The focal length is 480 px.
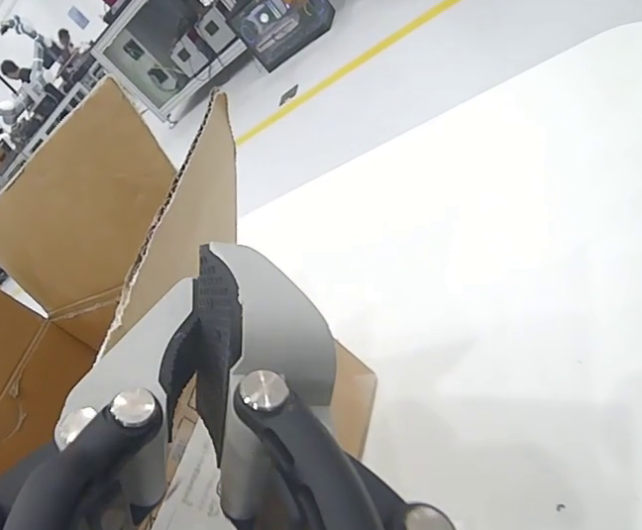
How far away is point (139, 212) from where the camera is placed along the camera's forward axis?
0.293 meters

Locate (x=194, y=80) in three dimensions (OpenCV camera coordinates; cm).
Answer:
(-97.3, -142.0, 356.3)

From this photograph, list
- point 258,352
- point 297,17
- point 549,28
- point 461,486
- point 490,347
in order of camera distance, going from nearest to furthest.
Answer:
point 258,352 < point 461,486 < point 490,347 < point 549,28 < point 297,17

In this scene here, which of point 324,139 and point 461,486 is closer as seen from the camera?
point 461,486

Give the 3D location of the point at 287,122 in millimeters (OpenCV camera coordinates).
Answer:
(-181, -716, 2432)

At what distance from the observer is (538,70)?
18.58 inches

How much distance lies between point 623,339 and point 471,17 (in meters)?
1.950

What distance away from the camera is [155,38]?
3510mm

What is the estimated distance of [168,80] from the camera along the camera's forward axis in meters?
3.633

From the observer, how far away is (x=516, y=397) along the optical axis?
0.306m

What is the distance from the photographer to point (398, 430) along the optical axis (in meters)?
0.337

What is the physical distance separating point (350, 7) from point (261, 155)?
3.739 ft

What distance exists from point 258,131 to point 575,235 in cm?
244.0

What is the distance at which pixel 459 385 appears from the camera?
1.091 ft

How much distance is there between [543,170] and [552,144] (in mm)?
27

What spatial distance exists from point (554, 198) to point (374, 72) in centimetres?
194.4

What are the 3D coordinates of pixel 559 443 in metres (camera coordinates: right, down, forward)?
(0.125, 0.095, 0.278)

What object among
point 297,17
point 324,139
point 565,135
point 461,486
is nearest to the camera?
point 461,486

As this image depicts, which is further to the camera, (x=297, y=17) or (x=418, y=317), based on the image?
(x=297, y=17)

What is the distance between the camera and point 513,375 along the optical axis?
316mm

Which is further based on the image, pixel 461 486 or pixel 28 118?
pixel 28 118

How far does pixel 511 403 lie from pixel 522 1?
6.153 feet

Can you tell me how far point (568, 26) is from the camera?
61.73 inches
